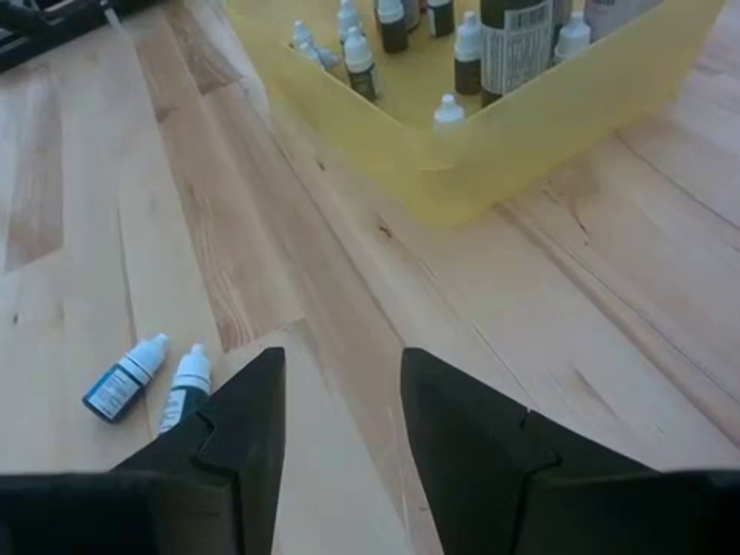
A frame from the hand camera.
> Is the white cap @ [577, 31] within 0.37 meters of the gripper's fingertips, taking the shortest straight path?
Yes.
> one word, left or right: which side of the white cap @ [577, 31] is the small whitish food coloring bottle @ [361, 68] on in the picture?
Left.
